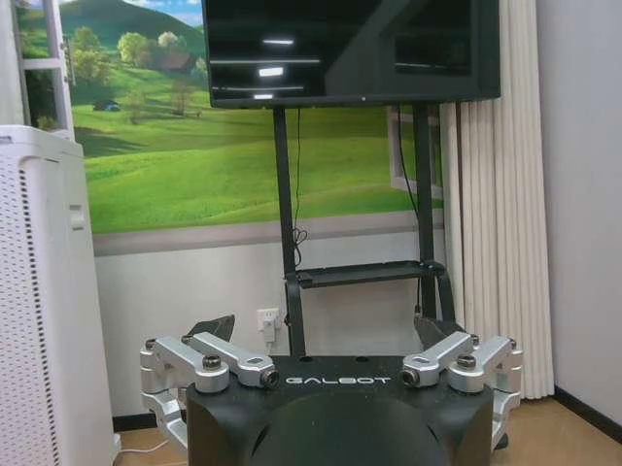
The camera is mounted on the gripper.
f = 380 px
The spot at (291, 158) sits 4.7 ft from the camera.
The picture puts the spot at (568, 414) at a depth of 4.6 ft.
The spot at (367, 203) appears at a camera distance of 4.9 ft.
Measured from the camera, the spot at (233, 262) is 4.8 ft away.
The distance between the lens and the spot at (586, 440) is 4.1 ft.
